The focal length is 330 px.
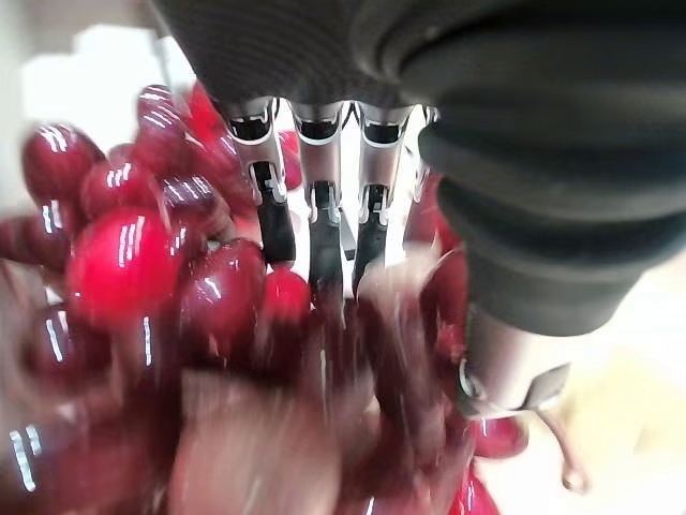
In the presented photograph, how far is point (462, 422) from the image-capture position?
0.349ft

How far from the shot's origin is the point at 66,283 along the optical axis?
3.66 inches

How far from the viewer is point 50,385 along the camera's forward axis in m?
0.085

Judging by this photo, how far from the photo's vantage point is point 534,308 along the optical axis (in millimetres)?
63

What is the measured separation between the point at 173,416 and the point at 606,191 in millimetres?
99

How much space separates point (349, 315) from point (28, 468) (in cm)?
9.0

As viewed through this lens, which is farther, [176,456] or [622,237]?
[176,456]

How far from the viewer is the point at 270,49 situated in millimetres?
66

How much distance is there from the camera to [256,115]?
103mm

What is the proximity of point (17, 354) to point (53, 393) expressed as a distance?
1.7 cm

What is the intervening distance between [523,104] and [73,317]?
0.366ft

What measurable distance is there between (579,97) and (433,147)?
24 mm

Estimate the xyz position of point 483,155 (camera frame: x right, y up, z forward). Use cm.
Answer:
(2.2, 2.0, 5.6)

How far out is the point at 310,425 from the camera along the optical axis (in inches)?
3.25

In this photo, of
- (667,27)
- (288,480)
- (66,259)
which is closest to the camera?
(667,27)

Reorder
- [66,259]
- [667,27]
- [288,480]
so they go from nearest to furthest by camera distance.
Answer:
[667,27] → [288,480] → [66,259]

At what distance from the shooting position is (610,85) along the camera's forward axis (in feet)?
0.141

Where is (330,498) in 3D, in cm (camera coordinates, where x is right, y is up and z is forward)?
(-0.4, -5.1, 7.8)

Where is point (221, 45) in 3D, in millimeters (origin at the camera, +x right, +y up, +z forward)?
(-25, 45, 66)

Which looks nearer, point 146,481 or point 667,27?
point 667,27

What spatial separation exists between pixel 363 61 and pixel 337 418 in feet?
0.283

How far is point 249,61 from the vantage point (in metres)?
0.070
